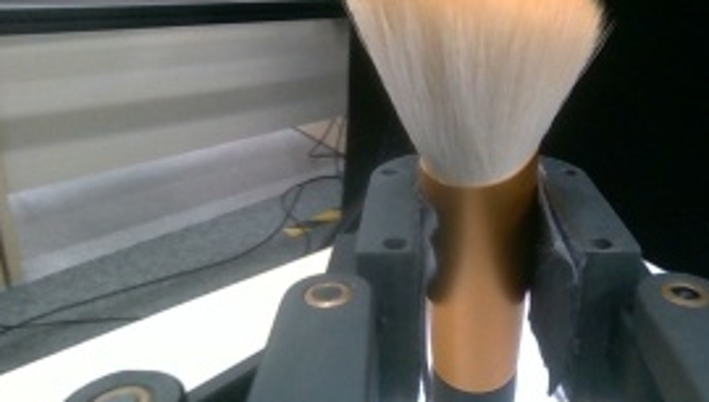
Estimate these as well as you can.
Input: Would you say the spot at pixel (17,295) is behind the bristles at (473,51), depth-wise, from the camera's view? True or false?
Output: True
Input: Say whether the spot at pixel (350,119) is located less than 8 ft from the camera that shot this. True or false?
Output: True
Input: Please tell me the depth of the ferrule at (476,274) as seen from the camera.
Output: 0.3 ft
